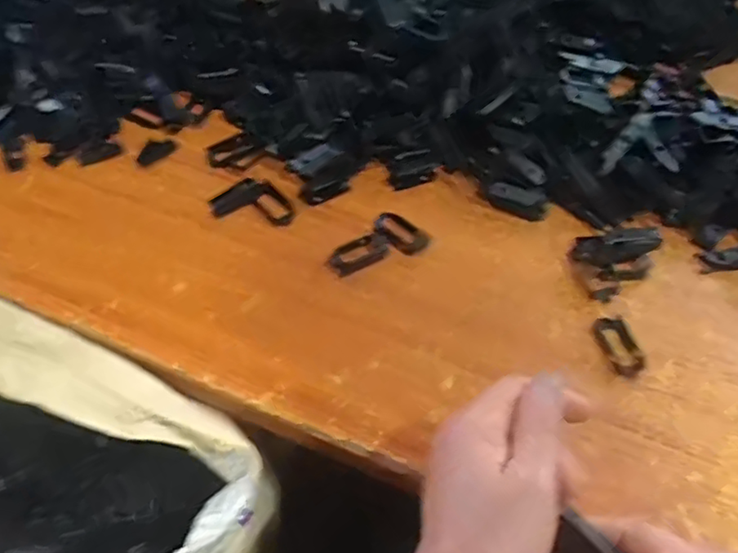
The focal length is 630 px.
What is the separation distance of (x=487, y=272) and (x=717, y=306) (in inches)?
7.10

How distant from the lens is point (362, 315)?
0.482 m

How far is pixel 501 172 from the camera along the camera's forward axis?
1.845ft

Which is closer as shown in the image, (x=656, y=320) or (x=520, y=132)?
(x=656, y=320)

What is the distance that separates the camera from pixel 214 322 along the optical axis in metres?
0.472

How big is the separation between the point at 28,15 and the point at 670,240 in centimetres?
62.7

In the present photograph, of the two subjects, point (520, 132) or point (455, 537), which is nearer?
point (455, 537)

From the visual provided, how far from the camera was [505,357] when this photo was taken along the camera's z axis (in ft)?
1.544

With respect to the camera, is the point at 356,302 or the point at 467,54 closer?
the point at 356,302

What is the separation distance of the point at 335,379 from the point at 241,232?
157mm

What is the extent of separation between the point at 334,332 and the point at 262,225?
11.8 cm

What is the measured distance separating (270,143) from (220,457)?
280mm

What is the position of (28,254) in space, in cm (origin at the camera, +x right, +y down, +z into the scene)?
(-27.1, -1.7, 49.8)

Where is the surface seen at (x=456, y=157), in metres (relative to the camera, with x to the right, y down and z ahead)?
(0.080, -0.109, 0.570)

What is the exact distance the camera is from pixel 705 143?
1.788 ft

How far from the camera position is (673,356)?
47.7 centimetres

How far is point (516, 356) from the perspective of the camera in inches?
18.51

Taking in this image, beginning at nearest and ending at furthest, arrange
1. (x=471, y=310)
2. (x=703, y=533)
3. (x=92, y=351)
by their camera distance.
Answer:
(x=703, y=533) → (x=92, y=351) → (x=471, y=310)

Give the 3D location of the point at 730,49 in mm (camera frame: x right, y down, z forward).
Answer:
(441, -278, 767)

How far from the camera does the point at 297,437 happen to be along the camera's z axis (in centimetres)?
43.4

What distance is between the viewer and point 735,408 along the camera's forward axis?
0.453 meters

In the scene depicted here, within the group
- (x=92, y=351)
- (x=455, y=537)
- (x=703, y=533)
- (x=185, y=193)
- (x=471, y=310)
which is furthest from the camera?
(x=185, y=193)

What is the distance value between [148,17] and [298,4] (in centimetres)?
15.7
